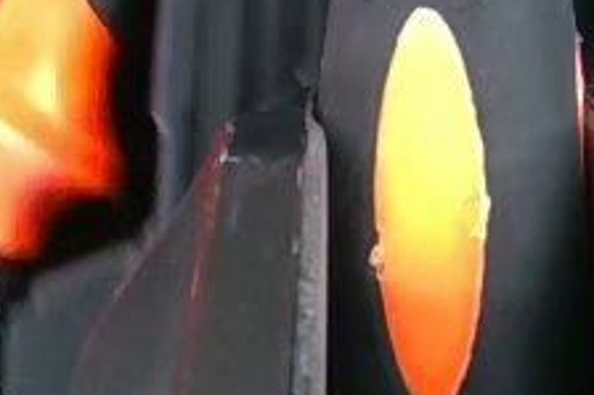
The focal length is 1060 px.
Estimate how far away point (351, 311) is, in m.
0.078
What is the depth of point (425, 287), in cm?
7.6
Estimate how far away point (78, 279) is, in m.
0.106
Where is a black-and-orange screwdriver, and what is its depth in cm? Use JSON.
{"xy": [449, 229], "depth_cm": 7.6}
